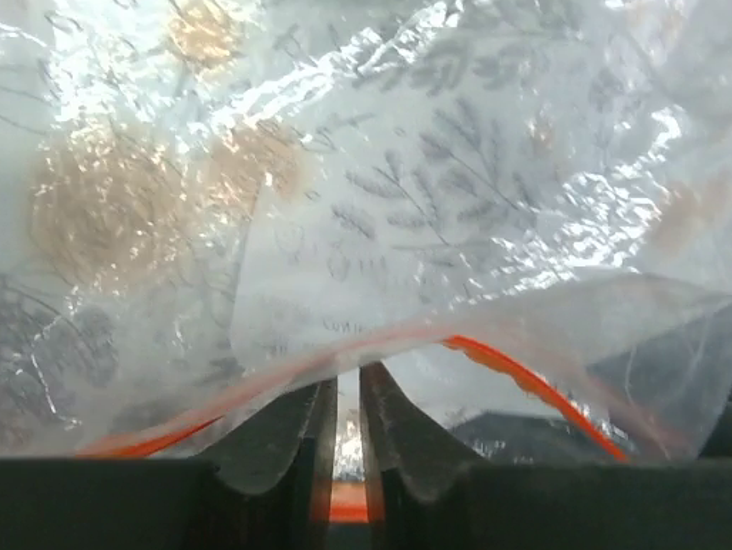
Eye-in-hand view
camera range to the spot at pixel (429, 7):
0.18 m.
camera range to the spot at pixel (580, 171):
0.24 m.
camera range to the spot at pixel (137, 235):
0.15 m.
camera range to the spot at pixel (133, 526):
0.03 m.
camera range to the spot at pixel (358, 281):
0.19 m.
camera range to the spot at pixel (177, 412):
0.17 m.
